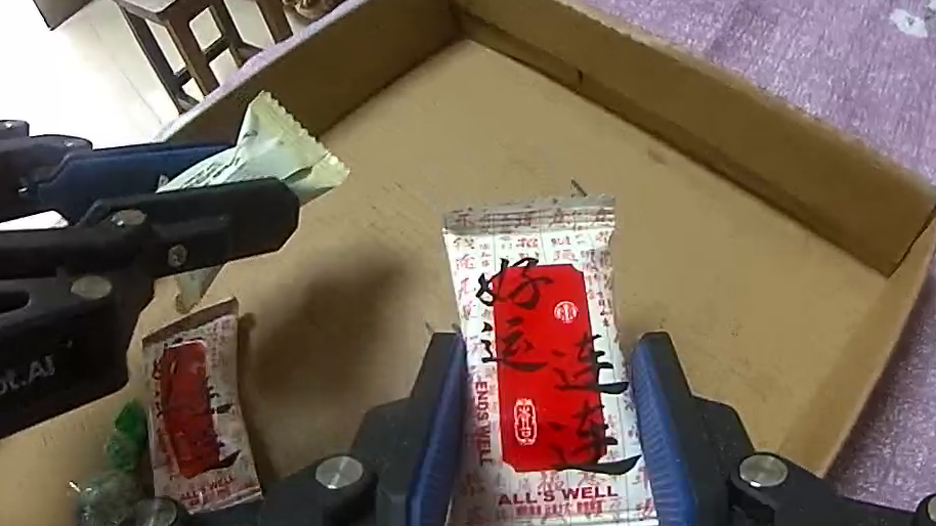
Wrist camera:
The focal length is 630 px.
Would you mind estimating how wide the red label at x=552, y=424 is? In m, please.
0.020

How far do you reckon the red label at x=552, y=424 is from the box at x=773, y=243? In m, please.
0.101

